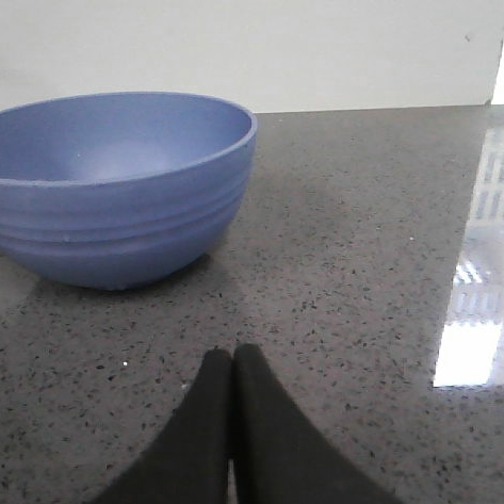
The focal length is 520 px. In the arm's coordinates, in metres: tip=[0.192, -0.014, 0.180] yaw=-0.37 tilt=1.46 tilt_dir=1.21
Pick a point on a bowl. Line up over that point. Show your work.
Bowl: at (98, 187)
Going straight down, the gripper lands: below the image
Offset right in the image ≈ -0.048 m
Offset up in the image ≈ 0.092 m
Image right, in the arm's axes = (cos(yaw), sin(yaw)) = (cos(-0.37), sin(-0.37)) = (0.932, -0.362)
Image up, in the arm's axes = (-sin(yaw), cos(yaw)) = (0.362, 0.932)
Move = offset right × image right + offset up × image up = -0.048 × (0.932, -0.362) + 0.092 × (0.362, 0.932) = (-0.011, 0.103) m
New position = tip + move = (0.192, -0.014) + (-0.011, 0.103) = (0.181, 0.089) m
Distance to move = √((-0.011)² + 0.103²) = 0.104 m
Lined up before the move (within 0.02 m)? 0.104 ≥ 0.02, so no
